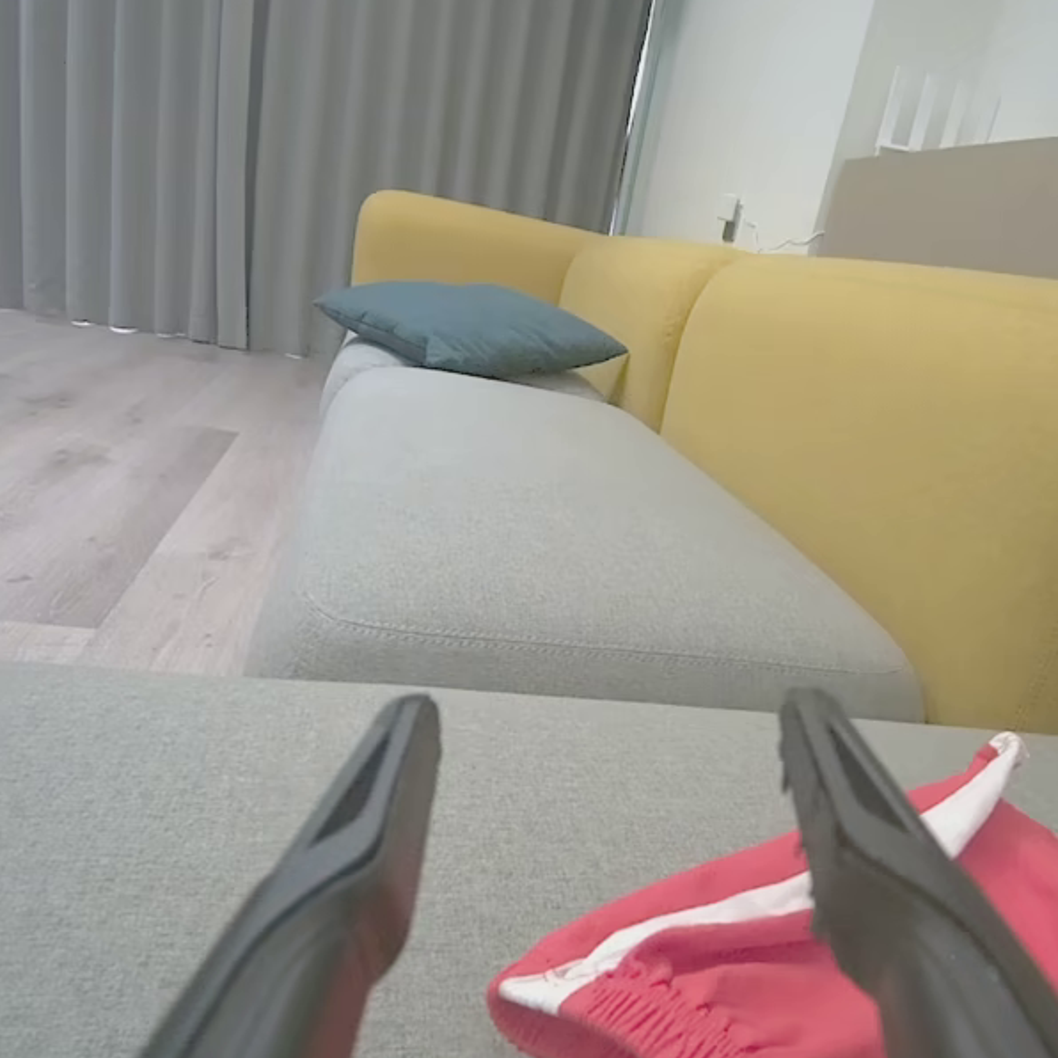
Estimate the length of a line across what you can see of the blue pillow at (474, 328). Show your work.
Real size ~ 66.0 cm
Edges: (318, 300), (628, 356)
Size in pixels = sqrt((628 - 318)**2 + (356 - 300)**2) = 315 px
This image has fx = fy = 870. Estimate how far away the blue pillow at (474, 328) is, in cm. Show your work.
Distance from the camera = focal length * real size / size in pixels = 870 * 66.0 / 315 = 182.3 cm
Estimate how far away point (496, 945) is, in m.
0.299
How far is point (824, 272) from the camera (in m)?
1.219
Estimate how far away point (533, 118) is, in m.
3.357
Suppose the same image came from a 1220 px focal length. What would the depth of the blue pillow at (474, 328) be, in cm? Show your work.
Distance from the camera = focal length * real size / size in pixels = 1220 * 66.0 / 315 = 255.6 cm
